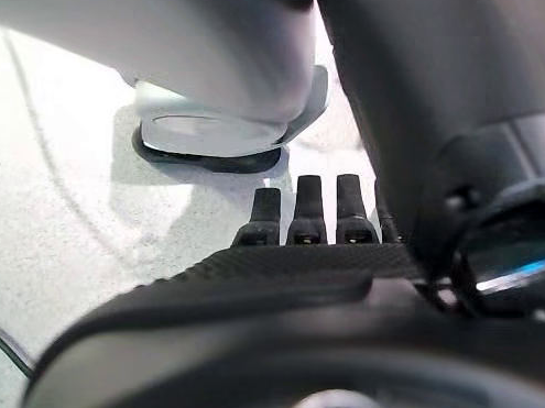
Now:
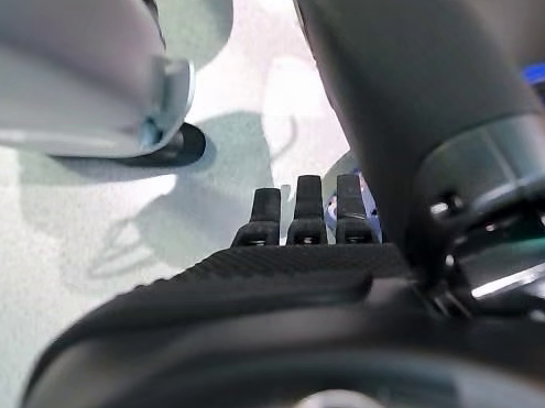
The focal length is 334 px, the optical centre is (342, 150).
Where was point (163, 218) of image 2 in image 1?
[241, 221]
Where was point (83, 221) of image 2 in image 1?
[171, 221]
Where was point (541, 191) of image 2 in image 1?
on the gripper
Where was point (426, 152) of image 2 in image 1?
on the gripper
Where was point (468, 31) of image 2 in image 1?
on the gripper
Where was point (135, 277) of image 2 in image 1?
hidden
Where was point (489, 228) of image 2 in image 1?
on the gripper
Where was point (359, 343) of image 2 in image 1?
on the gripper
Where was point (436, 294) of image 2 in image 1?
on the gripper
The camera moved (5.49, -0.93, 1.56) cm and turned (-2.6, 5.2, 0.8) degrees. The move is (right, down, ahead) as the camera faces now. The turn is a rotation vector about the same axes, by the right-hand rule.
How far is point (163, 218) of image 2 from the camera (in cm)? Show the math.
Same point in image 1: (241, 221)
Lens distortion: small
Without the rotation = (241, 221) rotated by (2.6, -5.2, -0.8) degrees = (209, 209)
Disparity in x = 209 − 163 = 46 px
Pixels from centre = 209 − 342 = -133 px
Depth = (focal length × move right − pixels from centre × move ahead) / disparity = (334 × 5.49 − (-133) × 1.56) / 46 = (1833.66 − (-207.48)) / 46 = 2041.14 / 46 = 44.4 cm
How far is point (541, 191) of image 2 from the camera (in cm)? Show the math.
Same point in image 1: it moves with the camera, so can't triangulate
Depth ≈ 4.9 cm
